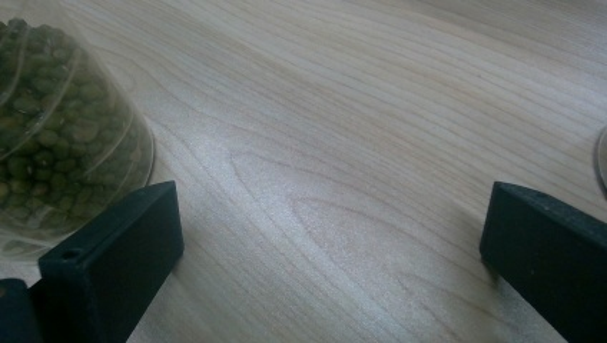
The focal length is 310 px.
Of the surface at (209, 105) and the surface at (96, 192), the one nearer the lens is the surface at (96, 192).
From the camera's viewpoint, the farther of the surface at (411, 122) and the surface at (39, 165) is the surface at (411, 122).
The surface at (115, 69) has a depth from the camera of 17.1cm.
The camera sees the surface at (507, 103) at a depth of 15.3cm.
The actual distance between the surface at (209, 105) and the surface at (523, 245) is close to 14.0cm.
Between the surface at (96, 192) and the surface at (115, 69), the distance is 9.9cm.
